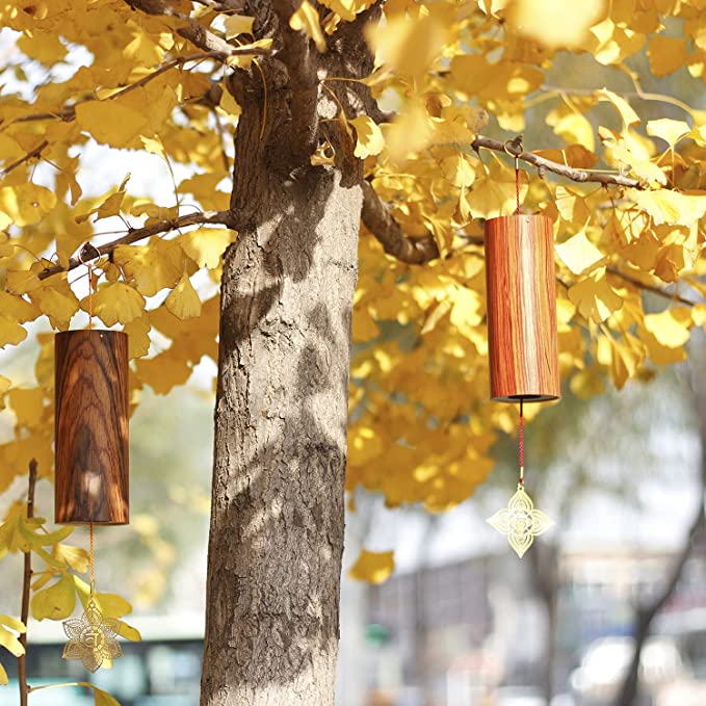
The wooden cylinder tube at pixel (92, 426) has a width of 0.06m.
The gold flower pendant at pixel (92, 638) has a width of 0.05m.
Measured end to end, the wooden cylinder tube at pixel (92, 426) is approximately 0.16m.
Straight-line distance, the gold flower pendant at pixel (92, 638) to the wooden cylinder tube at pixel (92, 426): 0.20m.
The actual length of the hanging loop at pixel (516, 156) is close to 0.07m.
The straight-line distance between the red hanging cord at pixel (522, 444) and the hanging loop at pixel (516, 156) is 0.25m.
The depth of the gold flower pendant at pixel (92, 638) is 1.50m.
